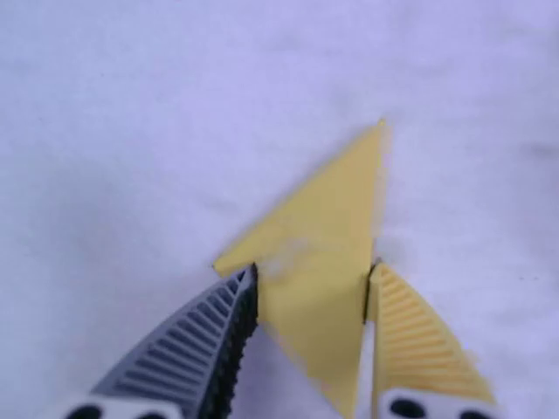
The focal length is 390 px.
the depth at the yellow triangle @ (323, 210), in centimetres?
Estimated at 12.0 cm.
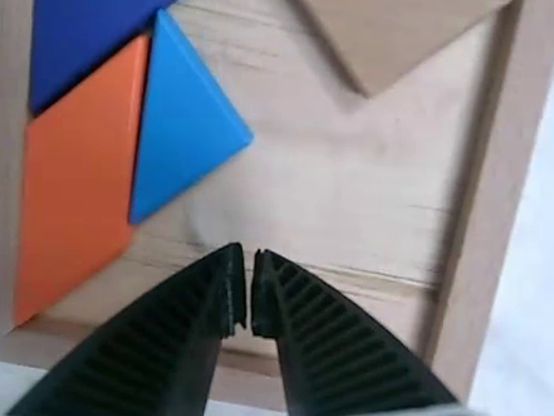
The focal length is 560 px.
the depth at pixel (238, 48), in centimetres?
Estimated at 12.7 cm.
